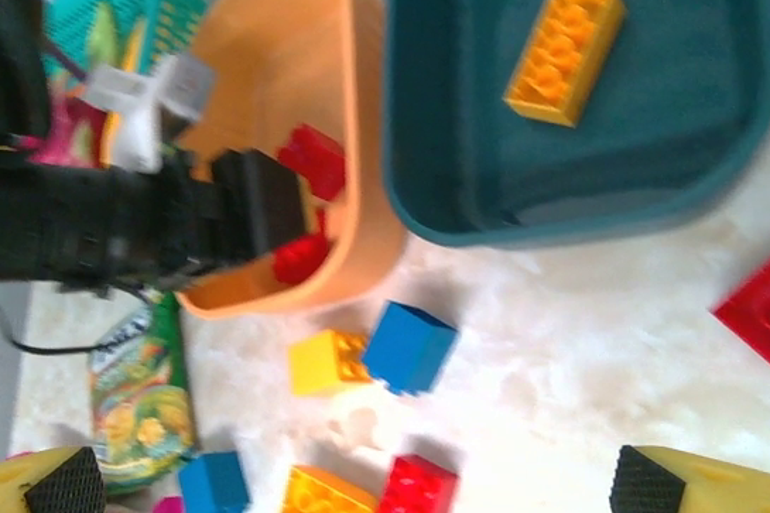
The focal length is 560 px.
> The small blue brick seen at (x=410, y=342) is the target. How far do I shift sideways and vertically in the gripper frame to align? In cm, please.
2.8 centimeters to the right and 9.0 centimeters down
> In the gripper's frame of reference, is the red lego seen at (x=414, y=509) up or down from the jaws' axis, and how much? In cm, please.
16.3 centimeters down
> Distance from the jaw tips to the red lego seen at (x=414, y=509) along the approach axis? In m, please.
around 0.132 meters
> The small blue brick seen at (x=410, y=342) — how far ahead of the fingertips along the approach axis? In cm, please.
around 17.5 centimeters
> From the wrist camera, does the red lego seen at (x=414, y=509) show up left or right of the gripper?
right
